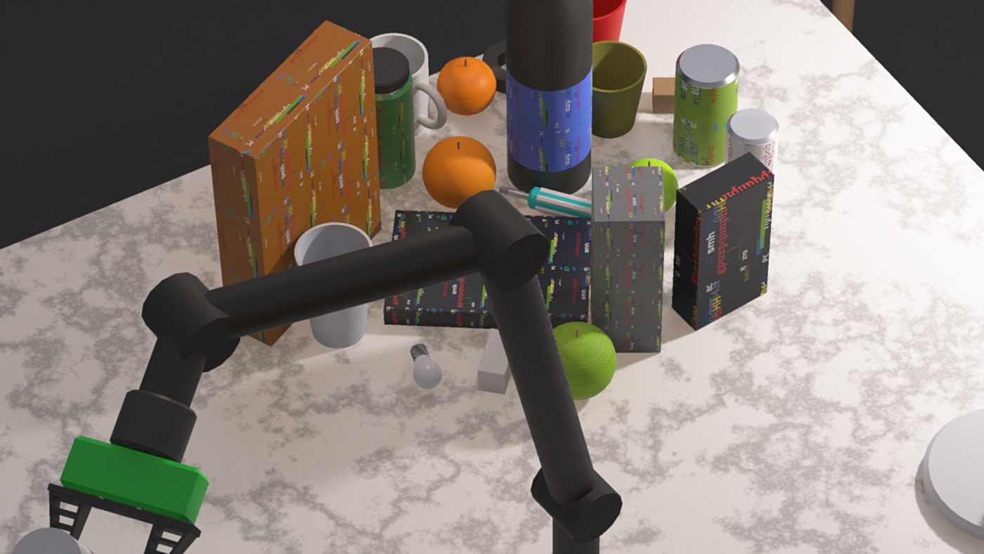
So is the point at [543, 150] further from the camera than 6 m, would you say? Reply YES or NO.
NO
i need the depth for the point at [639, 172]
It's roughly 3.39 m from the lens.
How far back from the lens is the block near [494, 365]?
The camera is 3.43 m from the block near [494, 365].
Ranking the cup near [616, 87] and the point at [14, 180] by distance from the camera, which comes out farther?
Farther: the point at [14, 180]
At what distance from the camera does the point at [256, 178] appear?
Estimated at 3.32 m.
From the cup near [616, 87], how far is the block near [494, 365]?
I'd say 0.42 m.
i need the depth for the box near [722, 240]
3.43 m.
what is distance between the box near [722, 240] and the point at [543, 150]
roughly 0.25 m
